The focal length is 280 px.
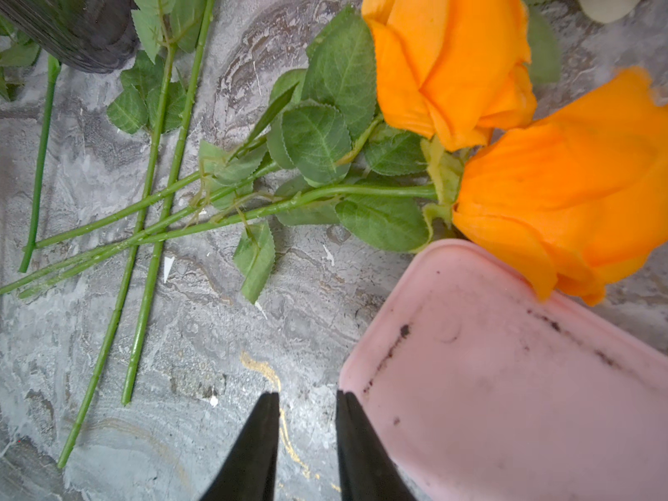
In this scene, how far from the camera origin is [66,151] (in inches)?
9.92

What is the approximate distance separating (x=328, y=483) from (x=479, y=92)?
7.33 inches

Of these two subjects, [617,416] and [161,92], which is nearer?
[617,416]

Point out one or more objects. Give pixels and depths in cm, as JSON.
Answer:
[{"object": "pink tray", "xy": [531, 390], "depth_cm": 11.0}]

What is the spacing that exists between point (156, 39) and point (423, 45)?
0.21 meters

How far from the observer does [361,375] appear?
4.99 inches

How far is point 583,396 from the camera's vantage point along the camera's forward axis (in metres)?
0.11

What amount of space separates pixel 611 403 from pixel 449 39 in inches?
4.95

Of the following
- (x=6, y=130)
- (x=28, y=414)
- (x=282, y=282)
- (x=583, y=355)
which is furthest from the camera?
(x=6, y=130)

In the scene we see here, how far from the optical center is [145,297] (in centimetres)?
19.6

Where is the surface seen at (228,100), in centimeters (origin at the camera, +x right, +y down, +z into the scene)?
(-7.8, -10.3, 19.9)

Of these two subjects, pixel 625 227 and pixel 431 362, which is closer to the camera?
pixel 625 227

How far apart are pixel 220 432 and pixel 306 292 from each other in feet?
0.34

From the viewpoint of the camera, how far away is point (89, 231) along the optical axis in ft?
0.76

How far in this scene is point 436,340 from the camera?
0.394 feet

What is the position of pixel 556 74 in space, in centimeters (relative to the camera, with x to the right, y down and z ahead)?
(10.0, -7.4, 13.5)

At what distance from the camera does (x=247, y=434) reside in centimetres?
7.2

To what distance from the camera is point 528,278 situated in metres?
0.11
